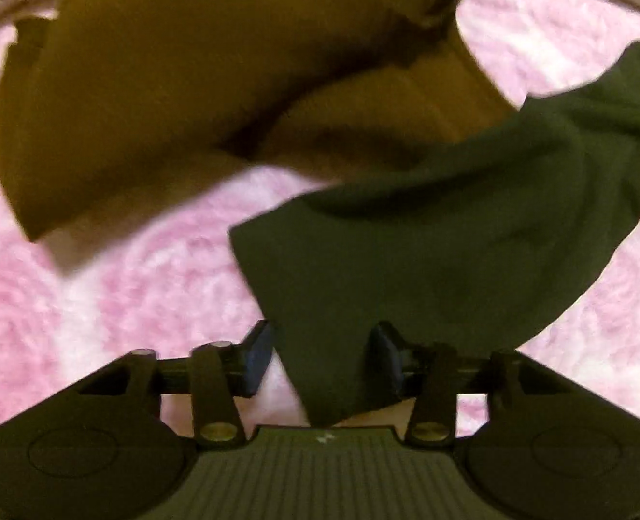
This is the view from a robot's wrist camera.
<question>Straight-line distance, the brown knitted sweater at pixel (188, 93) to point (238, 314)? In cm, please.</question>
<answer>9.8</answer>
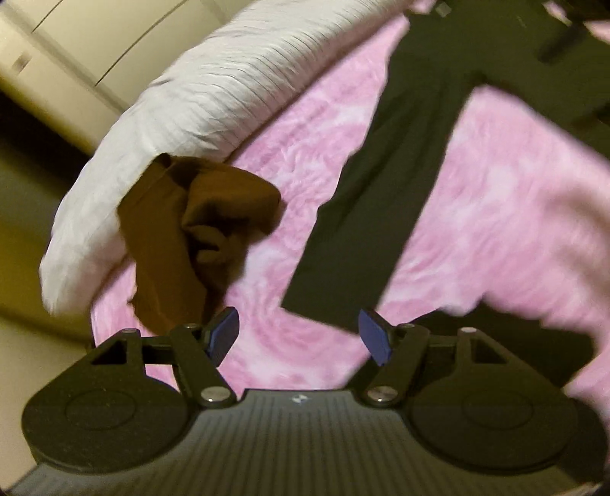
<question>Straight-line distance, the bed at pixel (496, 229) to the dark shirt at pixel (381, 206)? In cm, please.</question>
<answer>13.6</answer>
